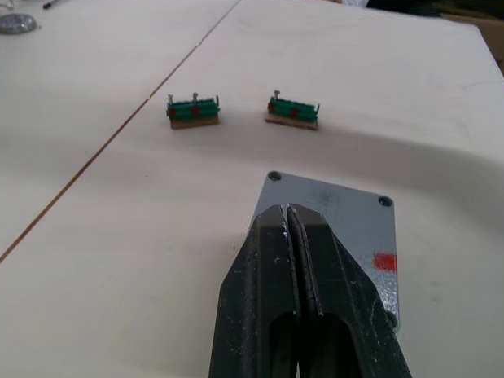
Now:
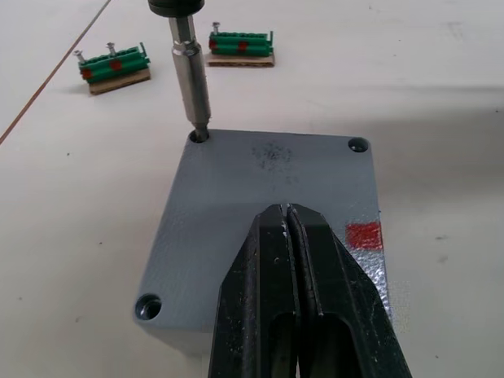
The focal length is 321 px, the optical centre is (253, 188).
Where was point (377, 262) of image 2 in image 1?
[391, 283]
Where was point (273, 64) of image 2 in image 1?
[316, 129]
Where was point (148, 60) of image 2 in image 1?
[219, 109]
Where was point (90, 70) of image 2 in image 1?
[175, 110]
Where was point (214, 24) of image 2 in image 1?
[275, 91]
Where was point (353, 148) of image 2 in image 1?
[381, 203]
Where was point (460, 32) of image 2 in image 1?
[469, 128]
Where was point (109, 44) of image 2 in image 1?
[194, 94]
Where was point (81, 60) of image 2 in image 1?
[170, 102]
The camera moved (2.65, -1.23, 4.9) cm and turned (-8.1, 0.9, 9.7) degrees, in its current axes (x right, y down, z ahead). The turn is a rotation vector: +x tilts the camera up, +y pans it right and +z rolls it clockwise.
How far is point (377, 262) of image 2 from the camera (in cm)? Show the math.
Same point in image 1: (391, 283)
Lens distortion: small
Corrected for the turn = (391, 283) rotated by (8.1, -0.9, -9.7) degrees = (391, 212)
Disparity in y = 212 - 262 = -50 px
Pixels from centre = 212 - 188 = 24 px
Depth = (focal length × move down - pixels from centre × move ahead) / disparity = (321 × (-1.23) - 24 × 4.9) / (-50) = (-394.83 - 117.6) / (-50) = -512.43 / (-50) = 10.2 cm
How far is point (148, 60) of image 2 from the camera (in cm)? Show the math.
Same point in image 1: (219, 109)
Lens distortion: small
Corrected for the turn = (219, 109) rotated by (8.1, -0.9, -9.7) degrees = (195, 67)
Disparity in x = 195 - 148 = 47 px
Pixels from centre = 195 - 253 = -58 px
Depth = (focal length × move right - pixels from centre × move ahead) / disparity = (321 × 2.65 - (-58) × 4.9) / 47 = (850.65 - (-284.2)) / 47 = 1134.85 / 47 = 24.1 cm
